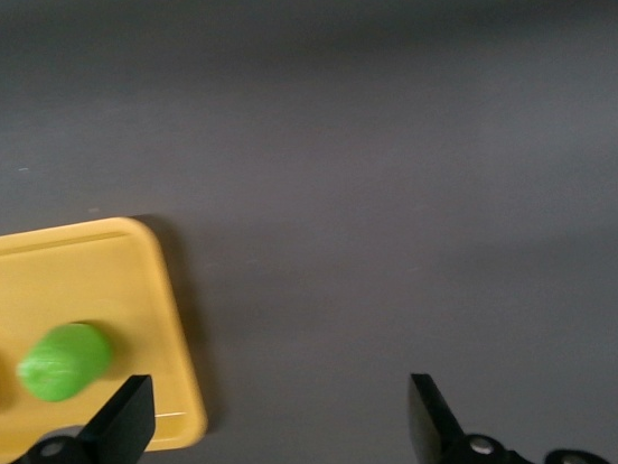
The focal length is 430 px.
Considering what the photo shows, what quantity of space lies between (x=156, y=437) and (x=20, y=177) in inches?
12.20

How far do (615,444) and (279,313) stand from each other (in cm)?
39.1

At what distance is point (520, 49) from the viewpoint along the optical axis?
1.263 ft

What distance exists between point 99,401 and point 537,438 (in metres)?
0.493

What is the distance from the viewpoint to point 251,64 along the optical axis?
39.7 centimetres

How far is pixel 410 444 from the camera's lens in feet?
1.579

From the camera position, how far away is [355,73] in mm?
395

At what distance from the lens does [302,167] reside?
0.417 metres

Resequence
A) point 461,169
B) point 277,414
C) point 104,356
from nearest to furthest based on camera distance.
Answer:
1. point 461,169
2. point 104,356
3. point 277,414

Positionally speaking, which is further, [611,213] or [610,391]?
[610,391]

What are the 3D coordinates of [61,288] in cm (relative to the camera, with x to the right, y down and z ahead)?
(-26.7, 6.1, 45.8)

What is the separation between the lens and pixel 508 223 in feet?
1.378

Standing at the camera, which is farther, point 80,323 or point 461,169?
point 80,323

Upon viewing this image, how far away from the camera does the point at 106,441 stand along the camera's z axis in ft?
0.379

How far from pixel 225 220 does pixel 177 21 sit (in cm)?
18.8

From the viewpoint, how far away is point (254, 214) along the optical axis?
429 mm

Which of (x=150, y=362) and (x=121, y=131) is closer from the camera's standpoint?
(x=121, y=131)

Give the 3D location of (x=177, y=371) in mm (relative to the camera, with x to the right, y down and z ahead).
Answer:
(-138, 146, 449)

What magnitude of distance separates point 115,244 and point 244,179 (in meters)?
0.153

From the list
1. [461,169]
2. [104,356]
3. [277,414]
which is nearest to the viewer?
[461,169]

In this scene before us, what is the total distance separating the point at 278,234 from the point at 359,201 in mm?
87

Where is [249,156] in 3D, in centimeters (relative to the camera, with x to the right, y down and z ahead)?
(-5.8, -7.3, 41.7)

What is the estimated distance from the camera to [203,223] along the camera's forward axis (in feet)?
1.422
